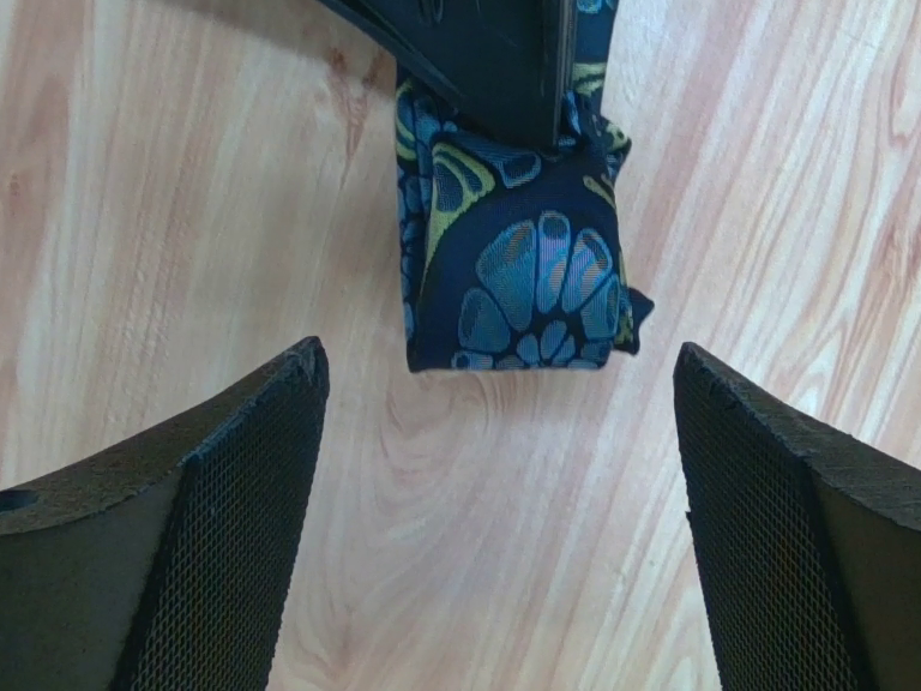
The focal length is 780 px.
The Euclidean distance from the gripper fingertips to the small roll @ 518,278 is 0.018 m.
